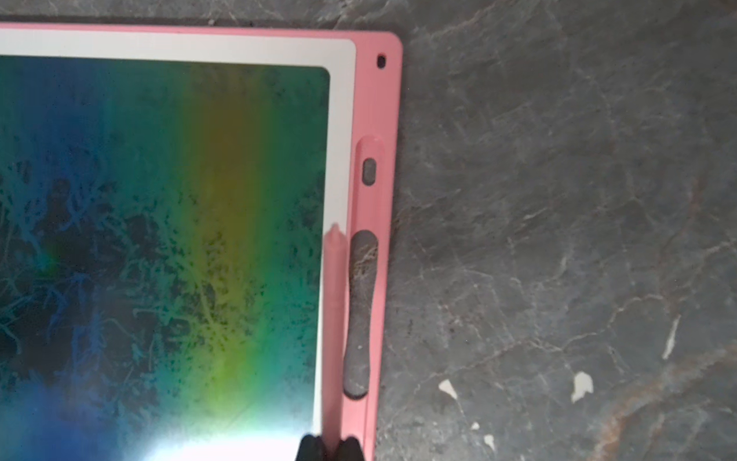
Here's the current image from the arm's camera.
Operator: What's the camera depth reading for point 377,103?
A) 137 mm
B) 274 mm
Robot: A)
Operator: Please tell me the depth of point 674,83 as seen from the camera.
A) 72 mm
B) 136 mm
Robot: B)
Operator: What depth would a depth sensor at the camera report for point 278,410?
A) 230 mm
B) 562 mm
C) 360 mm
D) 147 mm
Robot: D)
